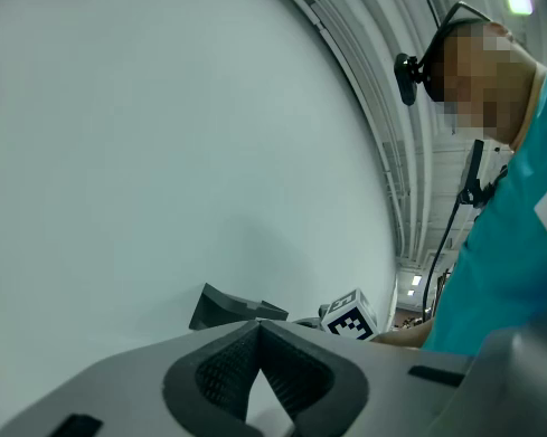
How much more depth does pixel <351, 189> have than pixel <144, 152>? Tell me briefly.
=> By about 26.8 in.
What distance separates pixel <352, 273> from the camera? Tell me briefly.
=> Depth: 36.7 in.
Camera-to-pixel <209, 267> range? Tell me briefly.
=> 11.7 in or so.
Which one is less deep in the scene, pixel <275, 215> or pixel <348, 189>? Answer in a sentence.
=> Pixel <275, 215> is closest.
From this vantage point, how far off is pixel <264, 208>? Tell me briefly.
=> 16.3 in, roughly.
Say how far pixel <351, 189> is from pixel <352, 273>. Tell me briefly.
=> approx 19.1 in
